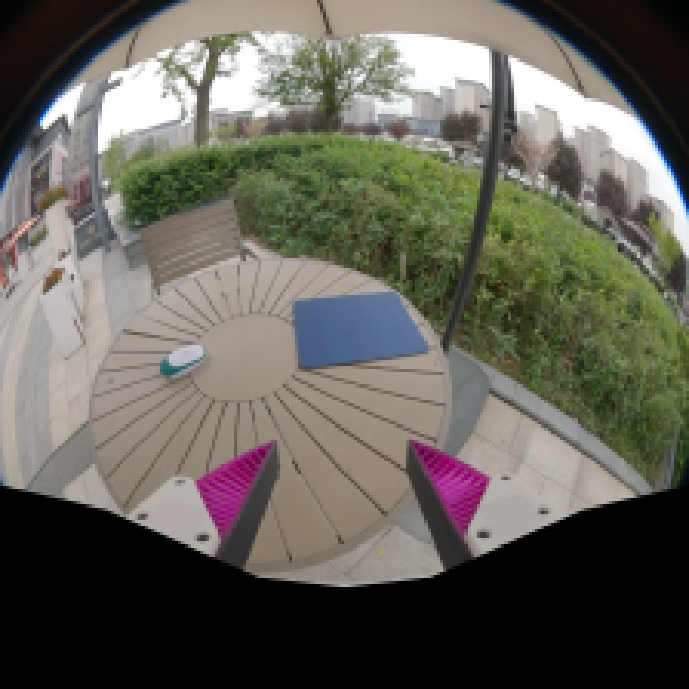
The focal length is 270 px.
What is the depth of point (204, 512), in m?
0.074
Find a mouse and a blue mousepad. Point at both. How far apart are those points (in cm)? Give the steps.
Mouse: at (186, 358), depth ≈ 44.4 cm
Blue mousepad: at (361, 327), depth ≈ 55.9 cm
Offset across the image ≈ 33.9 cm
Depth offset = 55.9 - 44.4 = 11.5 cm
Straight-line distance = √(offset across the image² + depth offset²) = √(33.9² + 11.5²) = 35.8 cm
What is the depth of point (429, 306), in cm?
170.5
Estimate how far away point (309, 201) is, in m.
2.205
